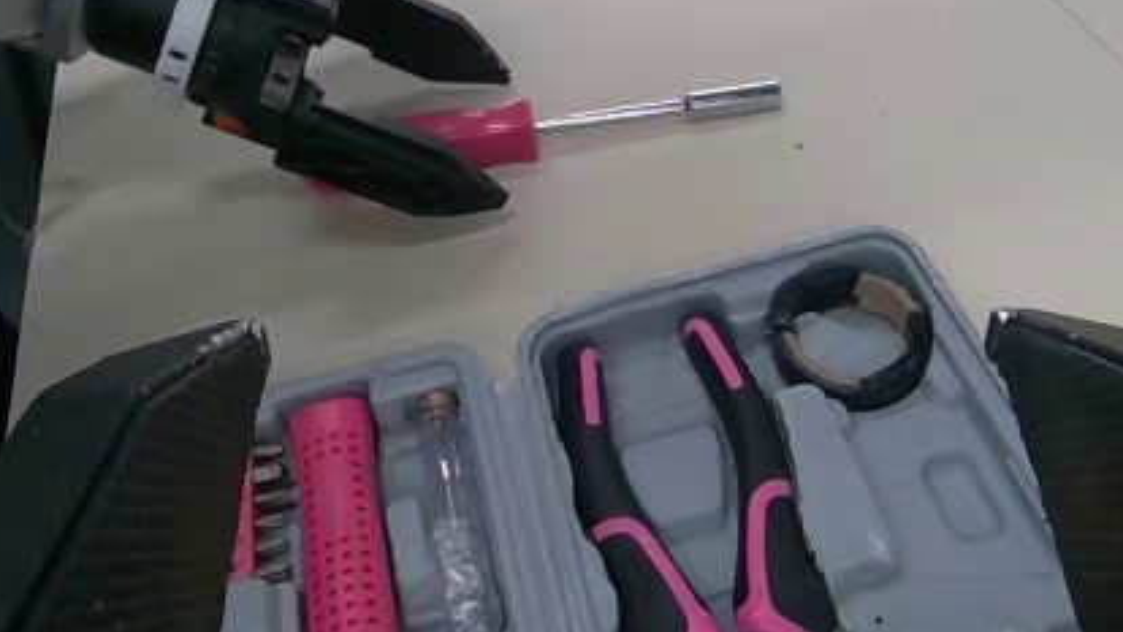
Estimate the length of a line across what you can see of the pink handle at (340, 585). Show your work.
Real size: about 2.1 cm
Edges: (308, 588), (392, 581)
Size in pixels = sqrt((392 - 308)^2 + (588 - 581)^2) = 84 px
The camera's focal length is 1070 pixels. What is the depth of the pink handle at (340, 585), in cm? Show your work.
Depth = focal length * real size / size in pixels = 1070 * 2.1 / 84 = 26.8 cm
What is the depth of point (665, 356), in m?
0.308
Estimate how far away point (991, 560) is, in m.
0.249
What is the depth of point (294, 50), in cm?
33.2
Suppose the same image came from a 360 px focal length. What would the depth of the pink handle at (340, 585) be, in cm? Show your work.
Depth = focal length * real size / size in pixels = 360 * 2.1 / 84 = 9.0 cm
